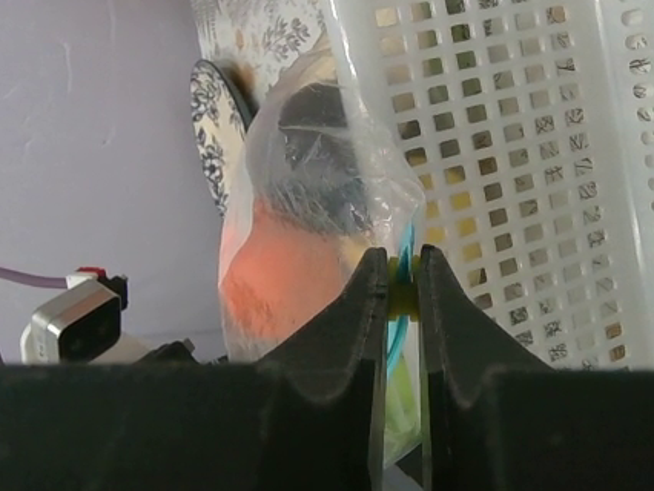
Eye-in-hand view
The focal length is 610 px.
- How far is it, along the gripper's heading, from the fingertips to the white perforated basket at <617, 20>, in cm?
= 12.2
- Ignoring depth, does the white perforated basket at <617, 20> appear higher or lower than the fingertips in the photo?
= higher
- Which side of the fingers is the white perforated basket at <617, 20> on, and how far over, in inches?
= 3.2 to the right
